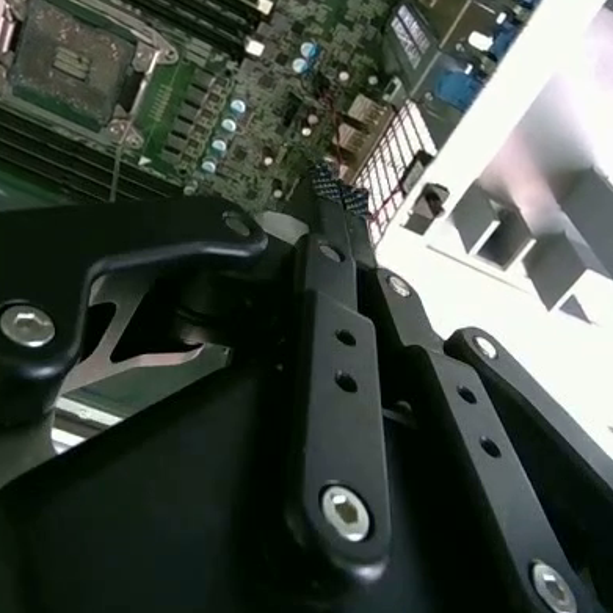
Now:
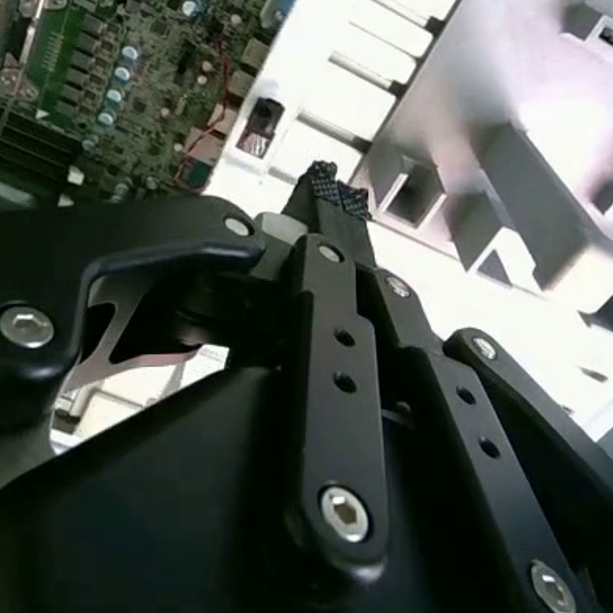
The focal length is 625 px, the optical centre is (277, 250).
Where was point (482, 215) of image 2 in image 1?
[560, 255]
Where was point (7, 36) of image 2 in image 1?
[118, 89]
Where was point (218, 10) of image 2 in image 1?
[324, 65]
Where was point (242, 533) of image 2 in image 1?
on the gripper
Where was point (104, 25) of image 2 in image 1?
[213, 79]
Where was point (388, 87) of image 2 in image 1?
hidden
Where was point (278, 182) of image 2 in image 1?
hidden
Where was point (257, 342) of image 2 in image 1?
on the gripper
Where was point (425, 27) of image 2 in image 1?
hidden
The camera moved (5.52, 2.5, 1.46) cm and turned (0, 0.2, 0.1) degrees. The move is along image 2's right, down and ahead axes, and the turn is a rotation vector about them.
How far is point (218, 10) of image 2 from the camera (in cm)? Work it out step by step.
Match in image 1: (324, 65)
Lens distortion: small
Without the rotation = (324, 65) rotated by (0, -0.2, -0.1) degrees = (321, 65)
Disparity in x = 321 - 218 = 103 px
Pixels from centre = 321 - 277 = 44 px
Depth = (focal length * move right - pixels from centre * move ahead) / disparity = (625 * 5.52 - 44 * 1.46) / 103 = (3450 - 64.24) / 103 = 3385.76 / 103 = 32.9 cm
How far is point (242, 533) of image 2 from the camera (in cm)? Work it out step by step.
Match in image 1: it moves with the camera, so can't triangulate
Depth by eye ≈ 6.4 cm
